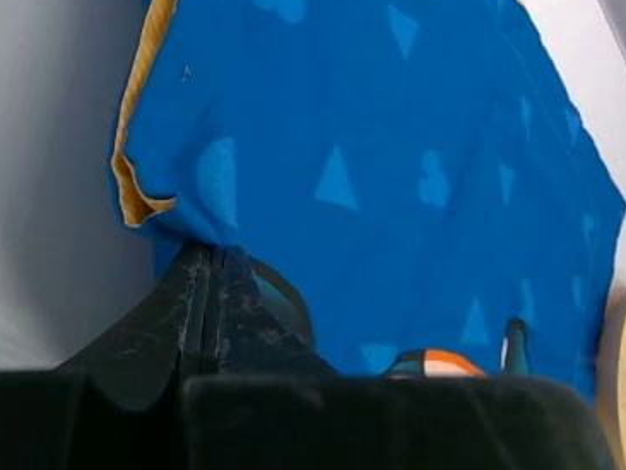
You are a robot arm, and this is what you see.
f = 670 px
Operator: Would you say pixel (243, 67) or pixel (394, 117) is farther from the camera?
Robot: pixel (394, 117)
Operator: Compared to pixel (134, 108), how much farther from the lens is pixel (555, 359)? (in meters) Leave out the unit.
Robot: 0.342
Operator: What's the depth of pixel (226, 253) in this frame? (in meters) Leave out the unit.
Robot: 0.133
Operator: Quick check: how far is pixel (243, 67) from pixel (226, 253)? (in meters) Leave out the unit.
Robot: 0.166
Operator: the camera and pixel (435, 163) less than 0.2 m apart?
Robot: no
